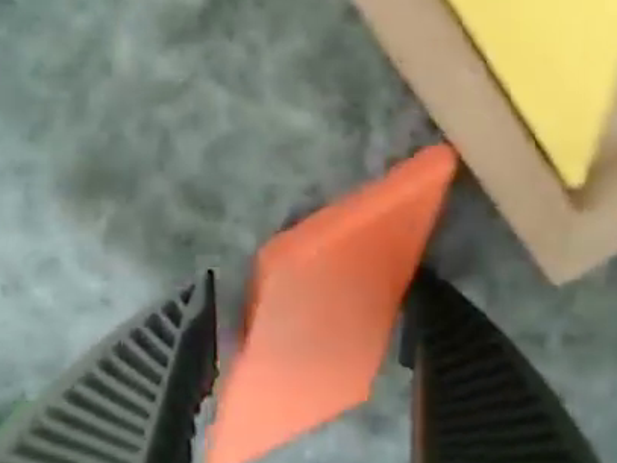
At what distance from the camera does the spot at pixel (67, 79) appear in inches?
Answer:
~4.3 inches
Which has the larger depth value, the spot at pixel (305, 421) or the spot at pixel (435, 190)?
Answer:
the spot at pixel (305, 421)
Find the distance between the spot at pixel (549, 412) and the camera. (in inches)
Answer:
~3.6 inches
What depth does the camera see the spot at pixel (408, 88) at in inches?
Answer:
~4.4 inches
I'm wondering how far the spot at pixel (382, 310) is from the spot at pixel (549, 412). (in inches)
Answer:
~1.5 inches
How far is the spot at pixel (125, 284) from where the picture was taken in inches?
Answer:
~4.9 inches
